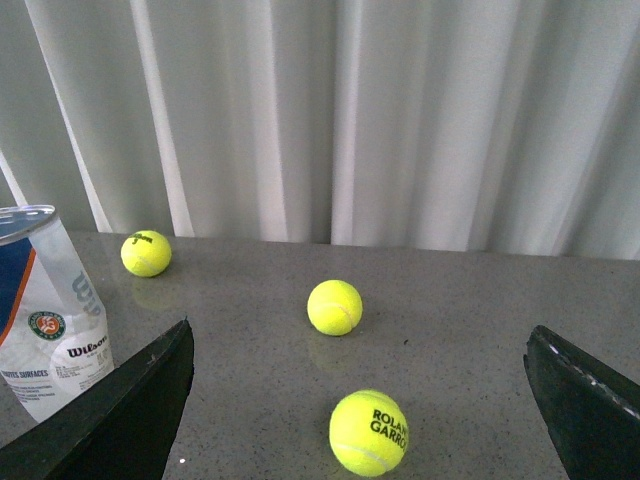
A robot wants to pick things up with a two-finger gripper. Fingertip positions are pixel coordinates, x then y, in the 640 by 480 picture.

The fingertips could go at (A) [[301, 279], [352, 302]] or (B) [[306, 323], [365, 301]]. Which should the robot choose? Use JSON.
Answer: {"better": "B", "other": "finger_hits_object"}

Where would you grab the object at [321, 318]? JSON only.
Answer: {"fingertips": [[298, 307], [370, 315]]}

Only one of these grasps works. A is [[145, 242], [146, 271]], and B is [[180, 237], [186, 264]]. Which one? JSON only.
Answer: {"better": "A", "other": "misses"}

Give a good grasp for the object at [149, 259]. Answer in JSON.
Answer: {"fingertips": [[115, 257], [175, 254]]}

